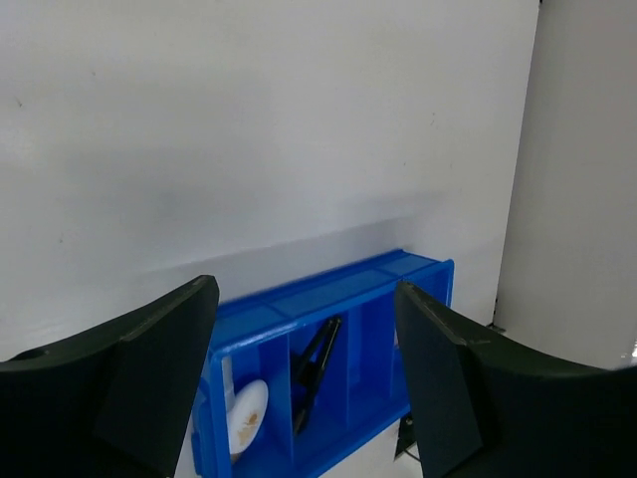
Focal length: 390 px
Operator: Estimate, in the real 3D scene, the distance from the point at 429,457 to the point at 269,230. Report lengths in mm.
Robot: 331
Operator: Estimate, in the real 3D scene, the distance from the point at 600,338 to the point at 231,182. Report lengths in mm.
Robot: 772
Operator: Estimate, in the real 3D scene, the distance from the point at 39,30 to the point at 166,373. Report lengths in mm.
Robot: 276
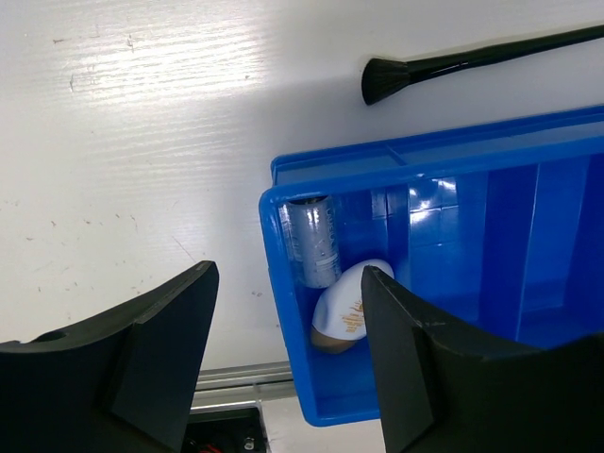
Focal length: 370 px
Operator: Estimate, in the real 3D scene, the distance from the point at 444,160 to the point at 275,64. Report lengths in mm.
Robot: 132
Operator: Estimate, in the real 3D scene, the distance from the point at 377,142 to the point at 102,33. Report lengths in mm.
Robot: 200
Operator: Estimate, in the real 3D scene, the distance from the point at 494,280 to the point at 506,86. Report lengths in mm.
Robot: 152
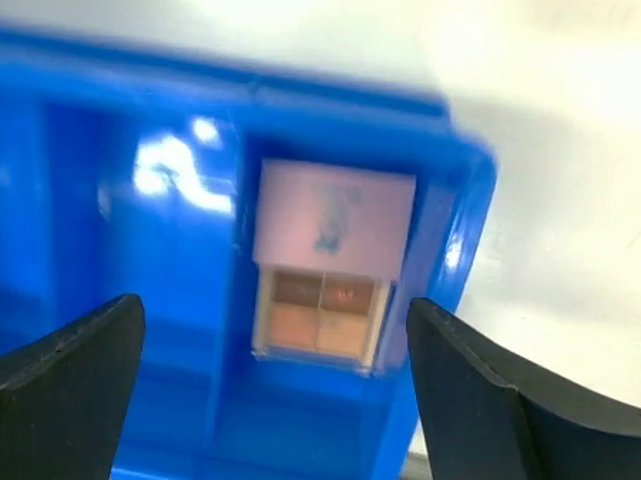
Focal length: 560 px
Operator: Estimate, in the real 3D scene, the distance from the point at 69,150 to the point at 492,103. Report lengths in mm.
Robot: 194
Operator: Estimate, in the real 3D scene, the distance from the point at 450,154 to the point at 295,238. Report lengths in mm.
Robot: 105
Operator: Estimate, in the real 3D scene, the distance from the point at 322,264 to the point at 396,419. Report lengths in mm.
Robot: 80
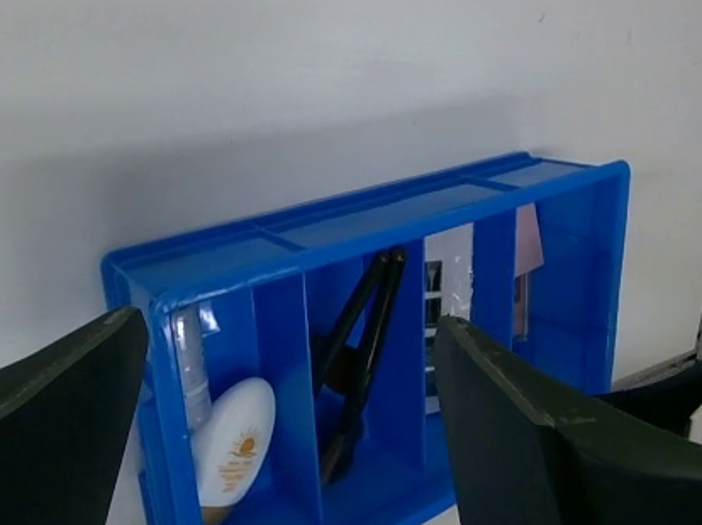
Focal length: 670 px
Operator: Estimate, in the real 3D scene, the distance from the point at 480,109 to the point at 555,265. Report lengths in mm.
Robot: 137
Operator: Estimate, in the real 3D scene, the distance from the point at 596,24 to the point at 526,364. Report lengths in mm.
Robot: 505
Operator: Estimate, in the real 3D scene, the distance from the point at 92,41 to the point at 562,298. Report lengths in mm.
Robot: 386
